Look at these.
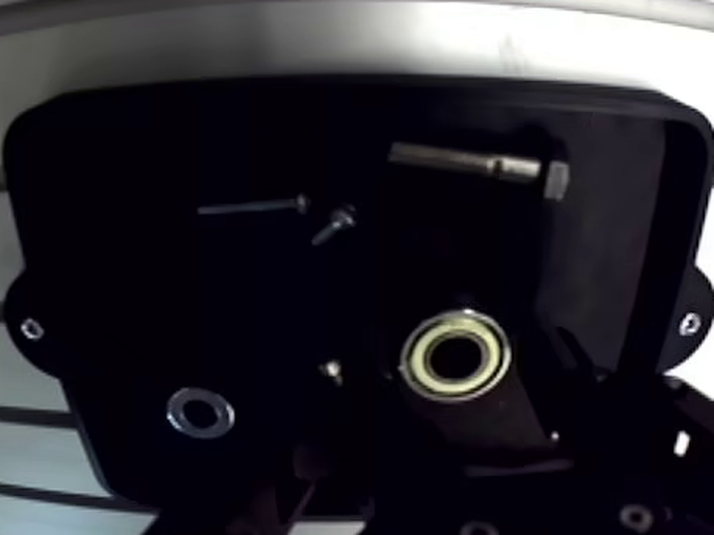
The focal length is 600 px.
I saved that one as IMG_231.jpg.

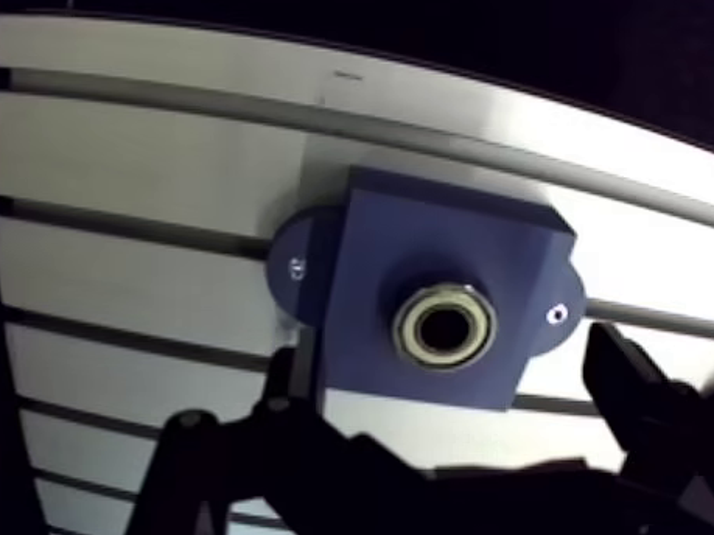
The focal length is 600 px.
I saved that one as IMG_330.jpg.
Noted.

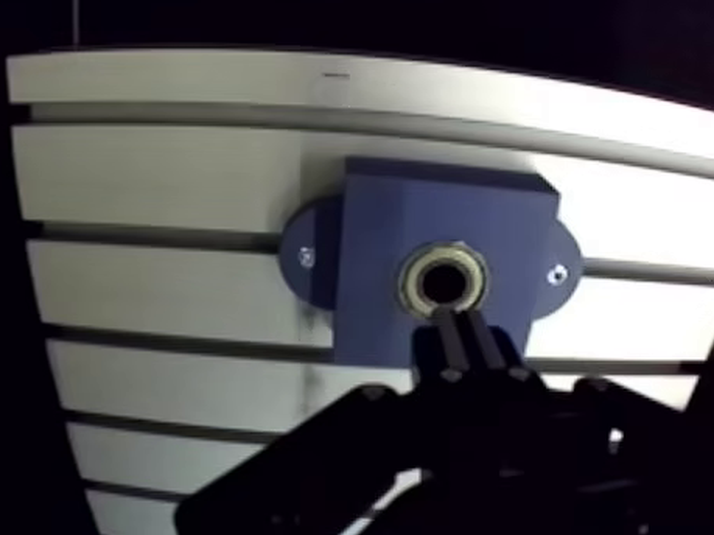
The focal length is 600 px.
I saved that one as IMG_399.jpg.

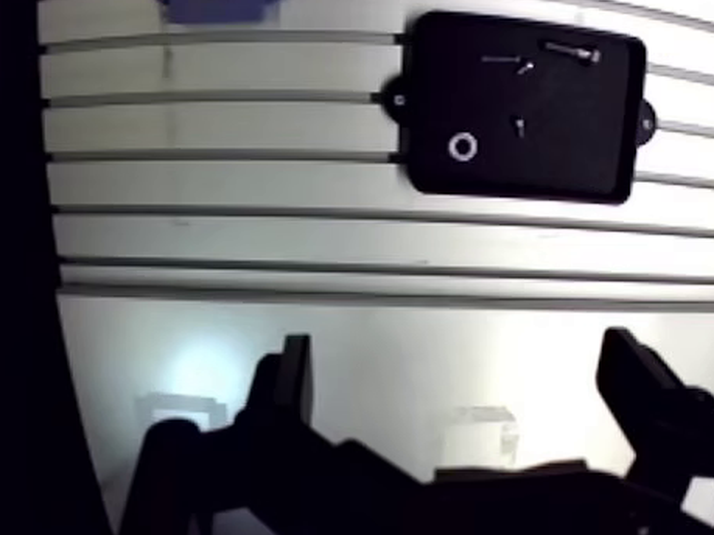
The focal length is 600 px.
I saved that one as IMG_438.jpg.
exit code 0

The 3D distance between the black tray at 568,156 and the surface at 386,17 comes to 194 millimetres.
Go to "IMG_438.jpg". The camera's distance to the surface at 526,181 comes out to 499 millimetres.
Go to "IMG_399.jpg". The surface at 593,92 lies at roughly 206 millimetres from the camera.
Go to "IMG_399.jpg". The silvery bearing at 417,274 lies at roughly 207 millimetres from the camera.
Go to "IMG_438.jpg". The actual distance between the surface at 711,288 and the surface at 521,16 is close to 339 millimetres.
